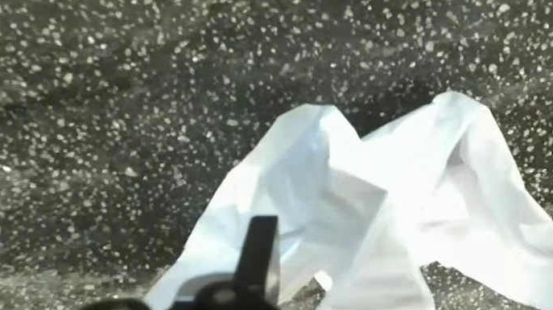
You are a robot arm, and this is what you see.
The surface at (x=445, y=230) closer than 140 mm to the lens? No
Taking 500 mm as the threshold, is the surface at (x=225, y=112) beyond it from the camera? No
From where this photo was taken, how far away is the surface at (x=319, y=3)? ~194 mm
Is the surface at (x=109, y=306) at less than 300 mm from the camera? Yes
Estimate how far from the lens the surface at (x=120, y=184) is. ~231 mm
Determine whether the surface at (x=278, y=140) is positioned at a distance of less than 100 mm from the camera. No
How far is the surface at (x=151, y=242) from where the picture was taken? ~248 mm
